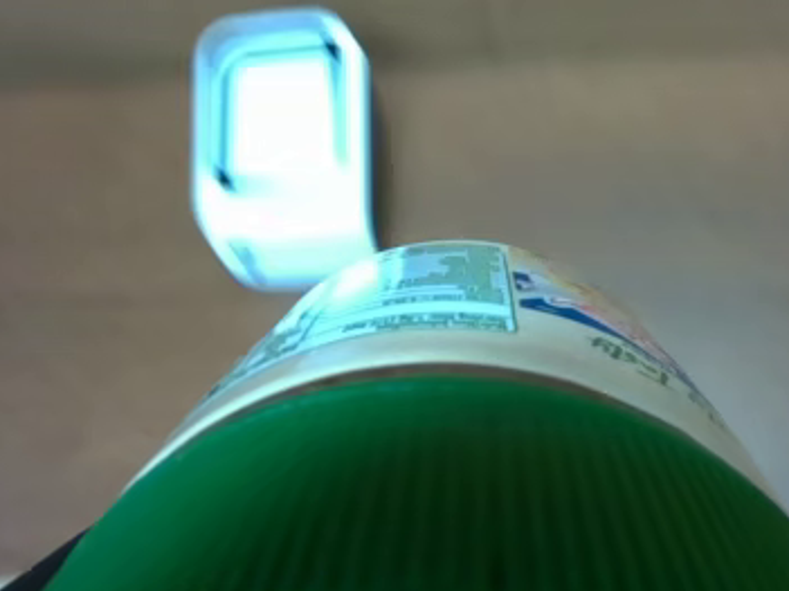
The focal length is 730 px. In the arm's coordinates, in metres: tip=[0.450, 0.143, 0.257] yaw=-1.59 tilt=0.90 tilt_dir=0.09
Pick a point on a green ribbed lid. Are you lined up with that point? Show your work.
Green ribbed lid: pixel (410, 513)
Where the gripper would land if it went straight down: (455, 520)
Error right in the image: about 0.002 m
Error up in the image: about -0.004 m
Image right, in the arm's axes = (cos(yaw), sin(yaw)) = (cos(-1.59), sin(-1.59)) = (-0.019, -1.000)
Image up, in the arm's axes = (-sin(yaw), cos(yaw)) = (1.000, -0.019)
Move = error right * image right + error up * image up = 0.002 * (-0.019, -1.000) + (-0.004) * (1.000, -0.019) = (-0.004, -0.002) m
Goal = tip + move = (0.450, 0.143) + (-0.004, -0.002) = (0.446, 0.141) m
Distance to move = sqrt((-0.004)^2 + (-0.002)^2) = 0.004 m
Lined up (within 0.02 m)? 0.004 < 0.02, so yes
